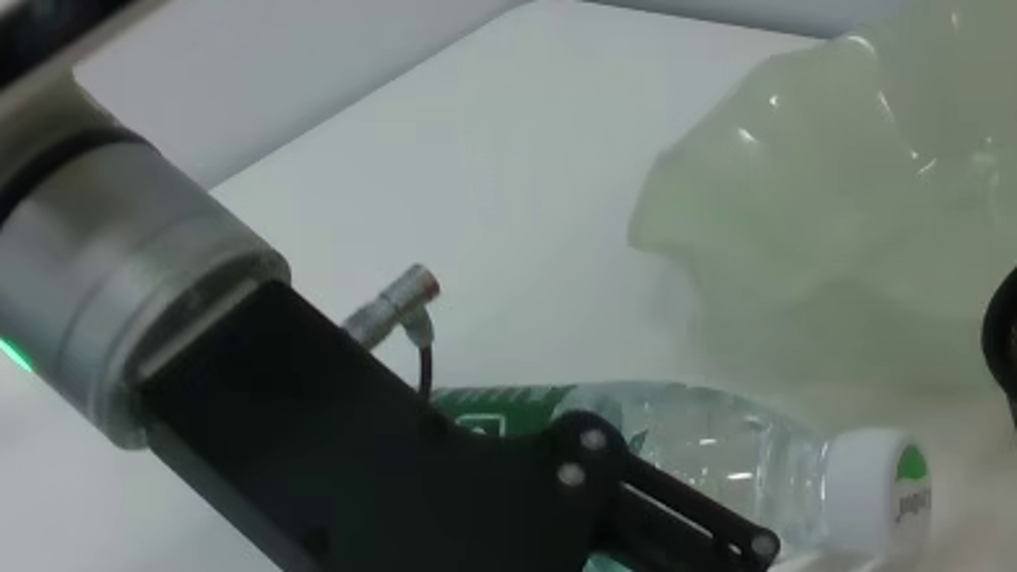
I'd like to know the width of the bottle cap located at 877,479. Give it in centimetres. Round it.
3 cm
